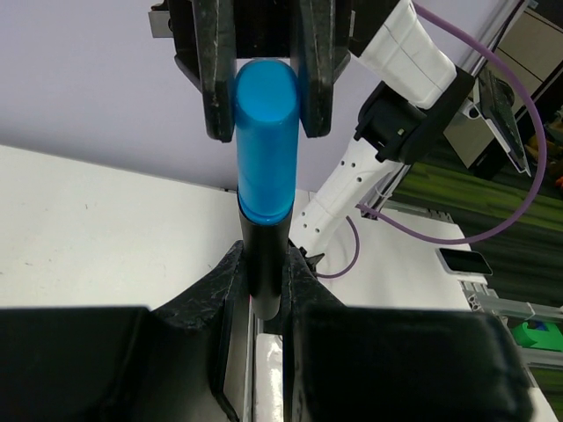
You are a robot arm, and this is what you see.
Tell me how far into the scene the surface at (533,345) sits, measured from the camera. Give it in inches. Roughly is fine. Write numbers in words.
Twenty-nine inches
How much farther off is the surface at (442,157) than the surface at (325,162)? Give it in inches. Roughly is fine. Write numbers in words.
Ninety-four inches
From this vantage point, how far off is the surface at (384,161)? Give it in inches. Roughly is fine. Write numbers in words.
Eighteen inches
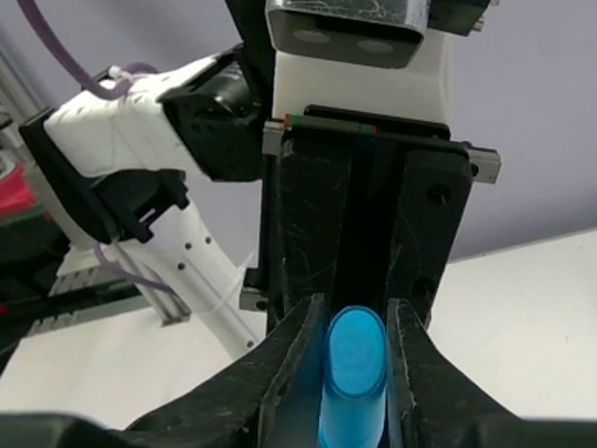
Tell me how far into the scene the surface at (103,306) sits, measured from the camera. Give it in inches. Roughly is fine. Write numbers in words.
Forty-three inches
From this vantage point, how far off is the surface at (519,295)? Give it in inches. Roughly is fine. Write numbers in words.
Thirty inches
